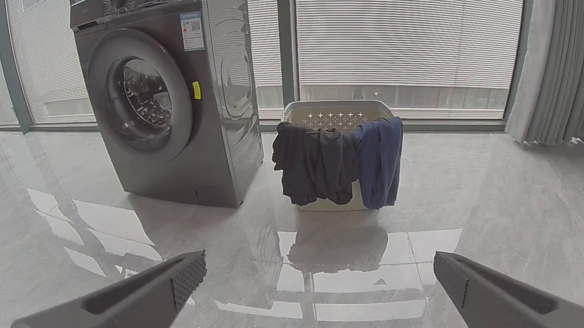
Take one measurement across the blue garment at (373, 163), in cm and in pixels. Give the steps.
Physical size: about 12.5 cm
Edges: (359, 166), (399, 160)
Size in pixels = sqrt((399 - 359)^2 + (166 - 160)^2) = 40 px
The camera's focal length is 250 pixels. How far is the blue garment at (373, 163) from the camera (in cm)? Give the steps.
Distance from the camera = focal length * physical size / size in pixels = 250 * 12.5 / 40 = 78.1 cm
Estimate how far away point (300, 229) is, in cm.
82.5
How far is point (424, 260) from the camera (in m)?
0.673
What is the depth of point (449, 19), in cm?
127.7
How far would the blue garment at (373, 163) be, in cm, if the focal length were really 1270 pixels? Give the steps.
Distance from the camera = focal length * physical size / size in pixels = 1270 * 12.5 / 40 = 396.9 cm
